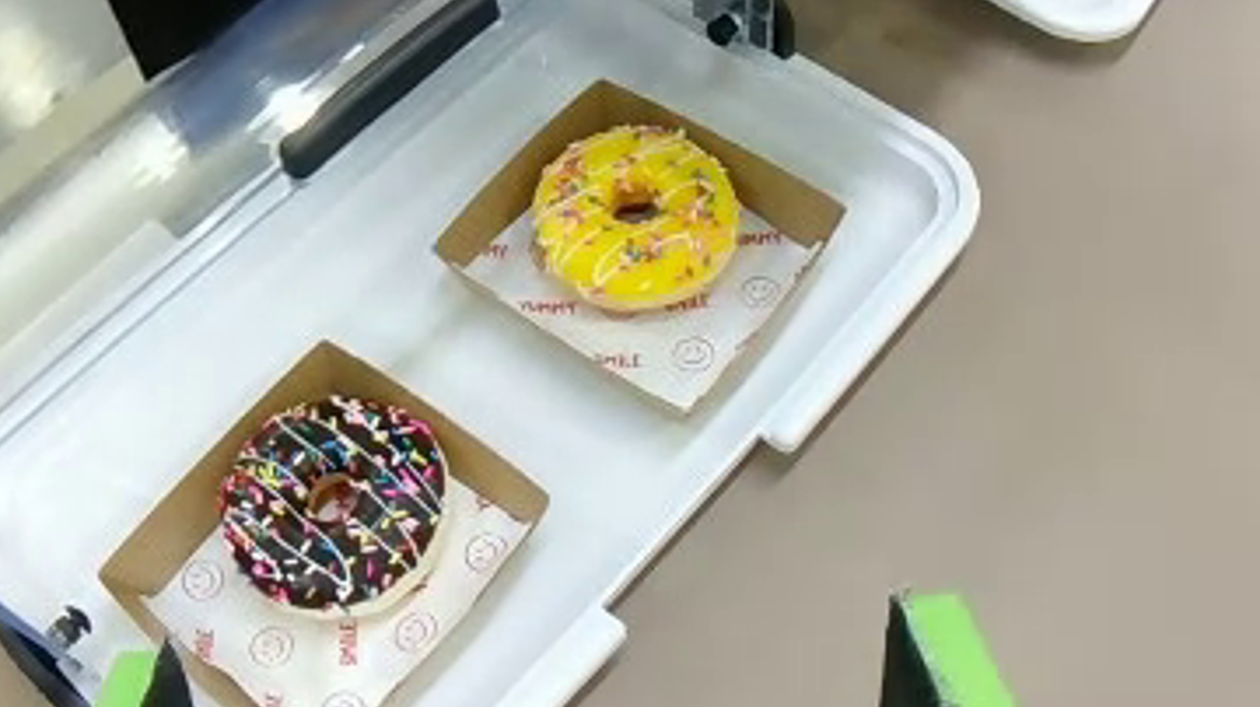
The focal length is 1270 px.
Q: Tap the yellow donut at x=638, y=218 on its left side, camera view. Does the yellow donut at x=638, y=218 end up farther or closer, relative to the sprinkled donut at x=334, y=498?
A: Farther.
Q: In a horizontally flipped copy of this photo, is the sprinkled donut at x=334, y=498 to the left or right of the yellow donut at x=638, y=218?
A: Right.
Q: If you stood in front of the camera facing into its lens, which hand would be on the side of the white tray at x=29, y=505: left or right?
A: Right.
